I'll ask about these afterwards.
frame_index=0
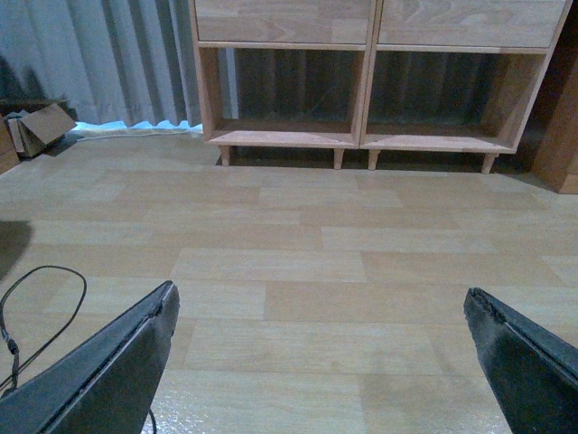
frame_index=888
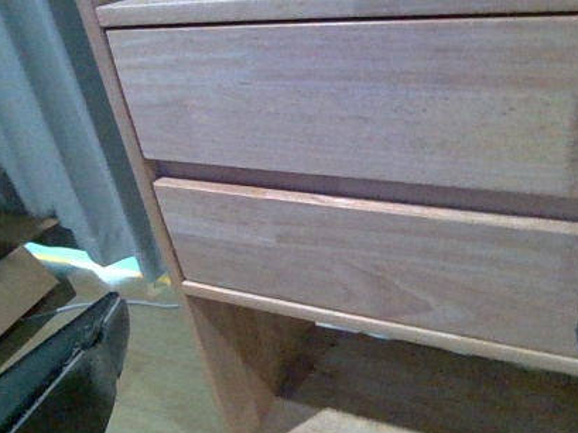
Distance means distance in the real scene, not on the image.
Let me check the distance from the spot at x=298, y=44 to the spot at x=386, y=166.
119 mm
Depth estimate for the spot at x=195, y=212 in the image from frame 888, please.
580 mm
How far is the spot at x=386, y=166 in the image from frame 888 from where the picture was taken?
452 mm
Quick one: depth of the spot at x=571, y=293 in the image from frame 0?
840 mm
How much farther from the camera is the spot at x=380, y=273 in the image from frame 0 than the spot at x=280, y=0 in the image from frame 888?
478 mm
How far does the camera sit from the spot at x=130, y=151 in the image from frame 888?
576 mm
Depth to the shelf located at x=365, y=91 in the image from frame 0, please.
1291 mm
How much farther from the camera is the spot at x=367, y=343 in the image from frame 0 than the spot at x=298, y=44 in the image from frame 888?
293 mm
